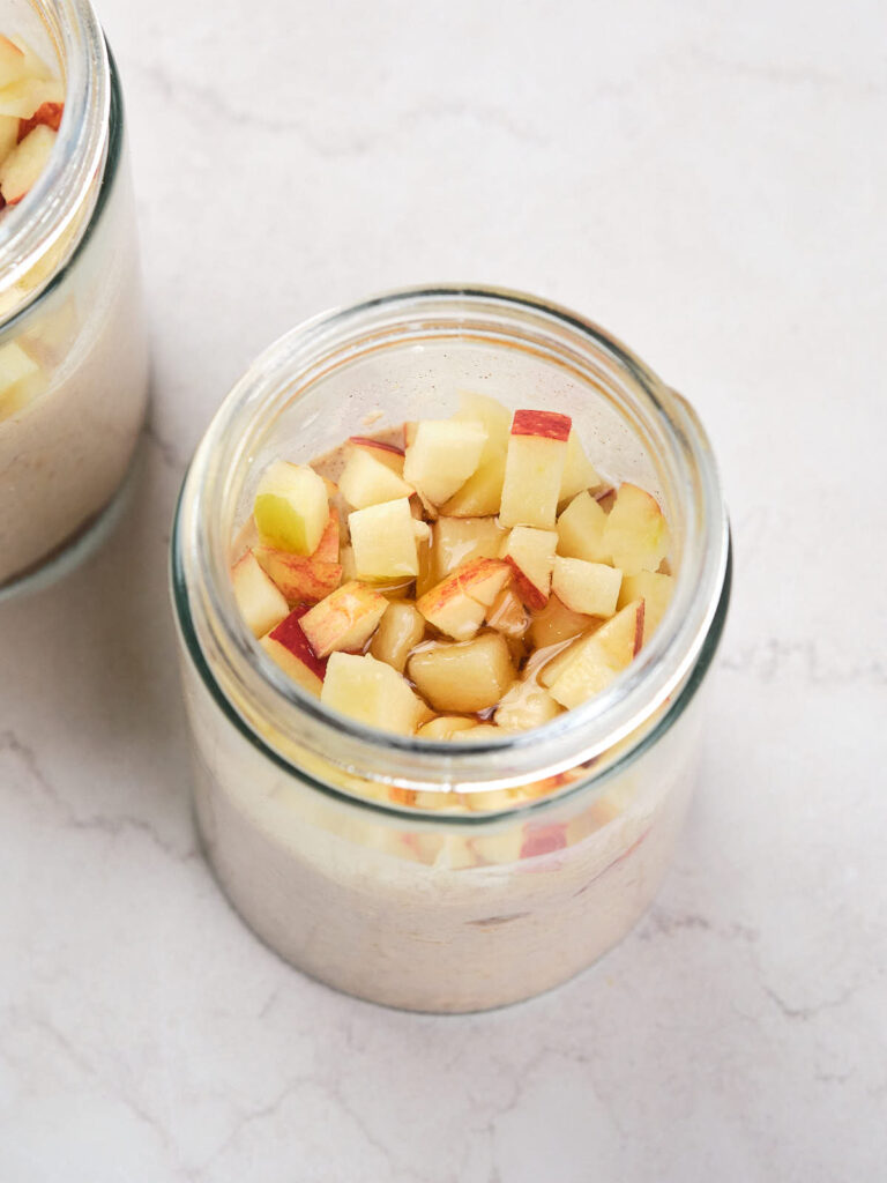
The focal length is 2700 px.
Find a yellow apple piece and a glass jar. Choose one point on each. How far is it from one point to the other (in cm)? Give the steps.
Yellow apple piece: pixel (535, 469), depth ≈ 42.1 cm
Glass jar: pixel (426, 808), depth ≈ 38.7 cm
Offset across the image ≈ 5.3 cm
Depth offset = 42.1 − 38.7 = 3.4 cm
Straight-line distance = √(offset across the image² + depth offset²) = √(5.3² + 3.4²) = 6.3 cm
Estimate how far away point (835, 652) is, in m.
0.49
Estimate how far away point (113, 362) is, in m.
0.46
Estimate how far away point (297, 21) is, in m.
0.52
